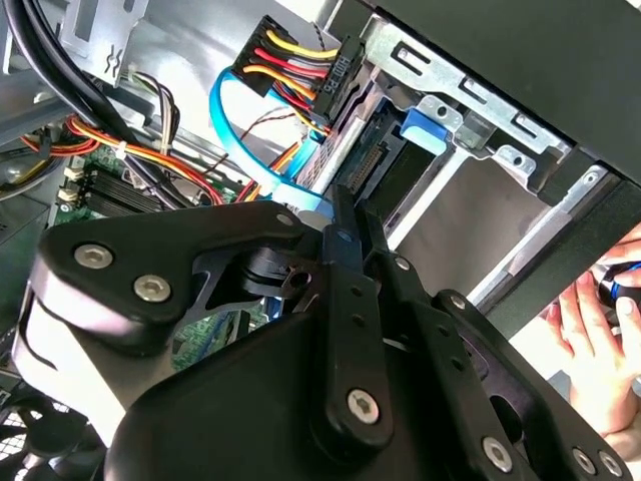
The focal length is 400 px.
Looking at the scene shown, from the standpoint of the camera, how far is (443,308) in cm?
11.4

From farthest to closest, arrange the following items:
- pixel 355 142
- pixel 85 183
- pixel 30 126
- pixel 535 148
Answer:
1. pixel 85 183
2. pixel 30 126
3. pixel 355 142
4. pixel 535 148

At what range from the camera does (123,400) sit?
62 mm

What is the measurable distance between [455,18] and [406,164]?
0.055 m

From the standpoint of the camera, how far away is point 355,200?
162 millimetres

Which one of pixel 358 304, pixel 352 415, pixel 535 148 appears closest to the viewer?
pixel 352 415

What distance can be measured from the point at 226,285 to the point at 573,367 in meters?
0.406

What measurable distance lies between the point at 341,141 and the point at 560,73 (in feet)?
0.251

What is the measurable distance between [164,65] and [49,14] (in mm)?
72

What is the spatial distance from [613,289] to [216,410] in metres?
0.391

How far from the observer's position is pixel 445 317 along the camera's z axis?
0.100 metres

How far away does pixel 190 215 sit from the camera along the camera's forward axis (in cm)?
9.4

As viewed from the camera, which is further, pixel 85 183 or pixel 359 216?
pixel 85 183

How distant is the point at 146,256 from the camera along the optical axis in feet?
0.253

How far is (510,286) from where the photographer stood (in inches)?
6.29

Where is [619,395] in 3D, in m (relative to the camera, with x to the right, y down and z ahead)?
(0.298, 0.156, 0.389)

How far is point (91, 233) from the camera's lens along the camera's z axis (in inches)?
2.95

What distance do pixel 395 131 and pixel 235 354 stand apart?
106 millimetres

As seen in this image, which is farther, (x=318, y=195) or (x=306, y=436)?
(x=318, y=195)

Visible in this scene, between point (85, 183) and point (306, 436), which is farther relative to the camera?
point (85, 183)

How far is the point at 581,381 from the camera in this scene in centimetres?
39.4

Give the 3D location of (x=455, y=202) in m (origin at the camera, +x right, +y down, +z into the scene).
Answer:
(0.088, -0.023, 0.257)

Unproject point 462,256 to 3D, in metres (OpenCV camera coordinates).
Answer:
(0.080, 0.010, 0.221)
